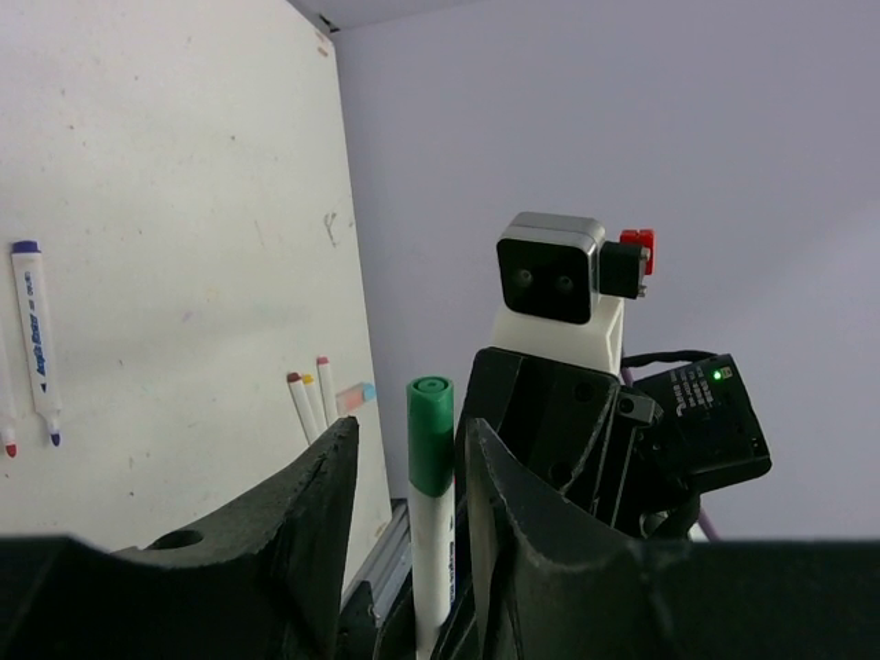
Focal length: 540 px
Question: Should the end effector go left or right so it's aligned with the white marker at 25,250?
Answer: left

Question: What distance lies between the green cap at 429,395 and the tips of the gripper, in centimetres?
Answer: 2.0 cm

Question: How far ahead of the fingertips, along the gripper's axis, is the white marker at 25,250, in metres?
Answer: 0.142 m

